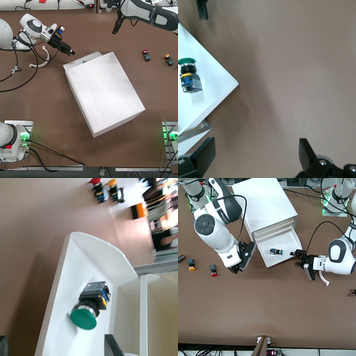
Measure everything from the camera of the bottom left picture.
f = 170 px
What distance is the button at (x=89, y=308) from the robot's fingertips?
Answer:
About 88 millimetres.
